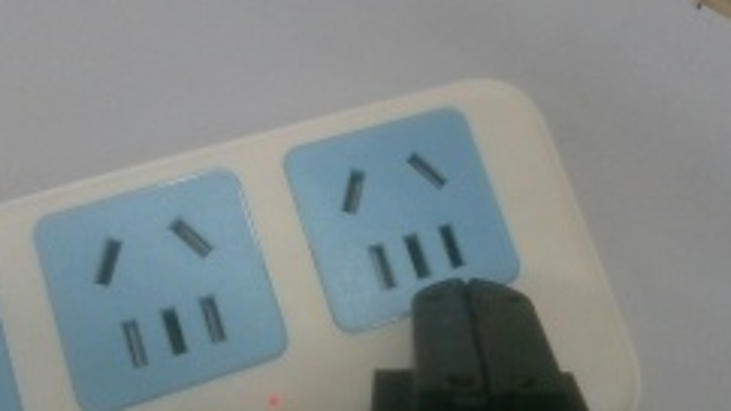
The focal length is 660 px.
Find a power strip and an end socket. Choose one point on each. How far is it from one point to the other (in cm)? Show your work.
Power strip: pixel (176, 327), depth ≈ 10.5 cm
End socket: pixel (403, 219), depth ≈ 11.3 cm
Gap in the image plane ≈ 4.1 cm
Depth gap = 11.3 - 10.5 = 0.8 cm
Distance = √(gap in the image plane² + depth gap²) = √(4.1² + 0.8²) = 4.2 cm
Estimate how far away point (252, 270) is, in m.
0.108
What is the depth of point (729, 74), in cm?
16.2
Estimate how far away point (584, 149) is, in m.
0.153
